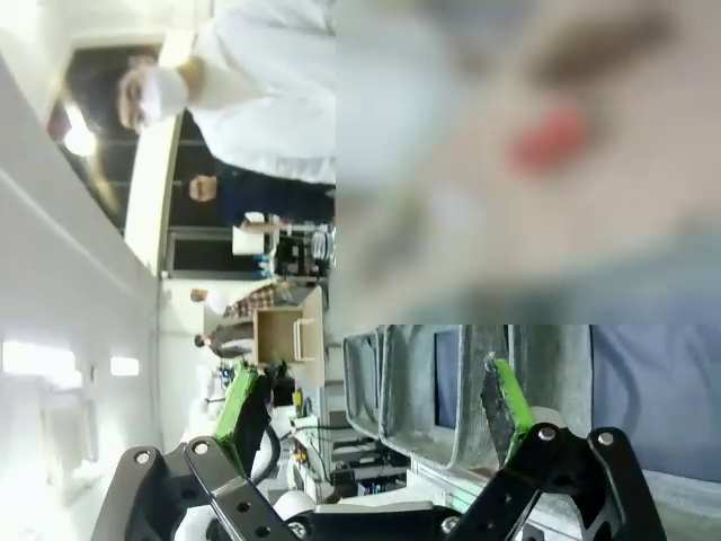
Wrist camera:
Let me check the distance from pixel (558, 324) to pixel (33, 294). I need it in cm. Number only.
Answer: 314.4
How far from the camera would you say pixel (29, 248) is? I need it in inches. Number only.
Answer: 86.7
